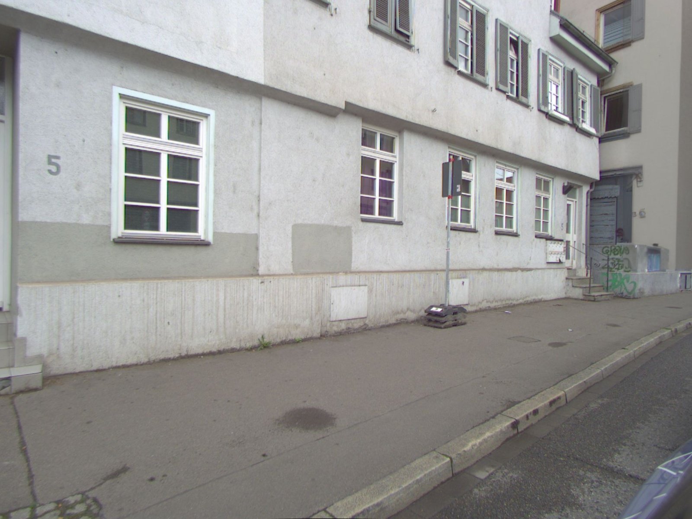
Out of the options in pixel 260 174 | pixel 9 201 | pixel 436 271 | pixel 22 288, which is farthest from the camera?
pixel 436 271

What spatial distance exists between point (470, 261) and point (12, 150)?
8234mm

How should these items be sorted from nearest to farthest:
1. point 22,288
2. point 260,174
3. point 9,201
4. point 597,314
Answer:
point 22,288
point 9,201
point 260,174
point 597,314

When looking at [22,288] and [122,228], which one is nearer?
[22,288]

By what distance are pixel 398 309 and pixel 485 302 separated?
9.80ft

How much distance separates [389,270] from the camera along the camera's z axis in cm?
775

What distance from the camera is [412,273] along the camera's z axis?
809 cm

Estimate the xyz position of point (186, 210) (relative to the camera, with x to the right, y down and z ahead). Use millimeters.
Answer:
(-2036, -602, 5386)

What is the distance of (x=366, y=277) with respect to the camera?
728cm

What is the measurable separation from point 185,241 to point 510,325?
19.4 ft

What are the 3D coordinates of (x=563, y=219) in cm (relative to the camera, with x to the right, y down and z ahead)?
(629, -111, 1274)

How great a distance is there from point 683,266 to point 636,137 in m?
5.12

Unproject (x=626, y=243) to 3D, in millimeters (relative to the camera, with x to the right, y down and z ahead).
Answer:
(8788, -487, 13923)

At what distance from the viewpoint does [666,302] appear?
1210 centimetres

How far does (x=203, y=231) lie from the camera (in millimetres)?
5537

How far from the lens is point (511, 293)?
421 inches

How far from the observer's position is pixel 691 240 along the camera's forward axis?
51.6 feet

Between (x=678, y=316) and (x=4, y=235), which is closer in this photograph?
(x=4, y=235)

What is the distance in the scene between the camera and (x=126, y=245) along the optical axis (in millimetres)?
4829

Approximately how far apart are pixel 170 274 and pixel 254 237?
1259mm

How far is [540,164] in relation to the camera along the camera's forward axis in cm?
1171

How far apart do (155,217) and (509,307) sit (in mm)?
8198

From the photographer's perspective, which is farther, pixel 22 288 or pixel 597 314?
pixel 597 314
